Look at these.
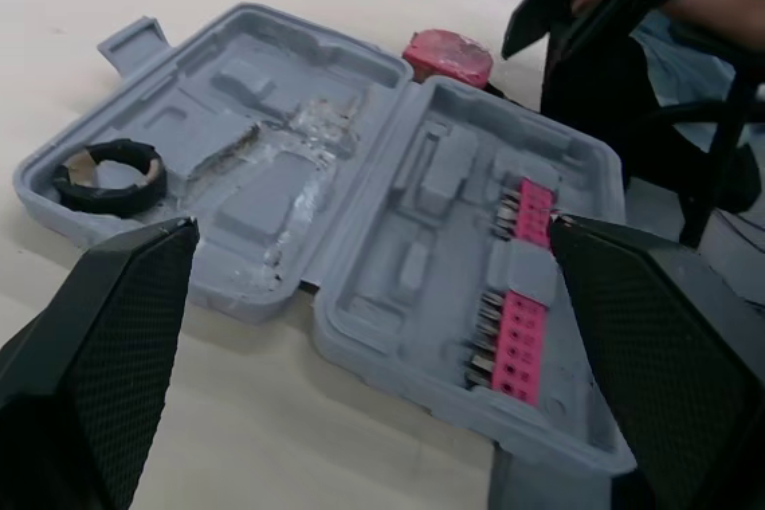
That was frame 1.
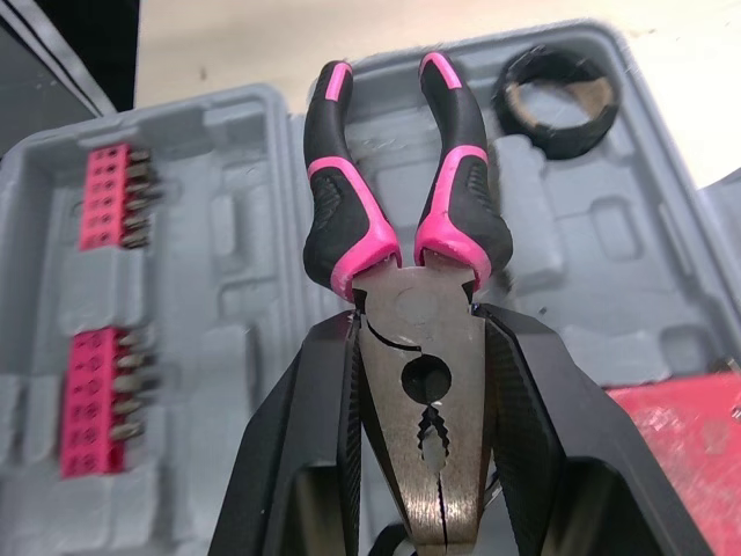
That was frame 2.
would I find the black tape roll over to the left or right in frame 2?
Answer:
Right.
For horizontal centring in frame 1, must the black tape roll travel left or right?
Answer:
Right.
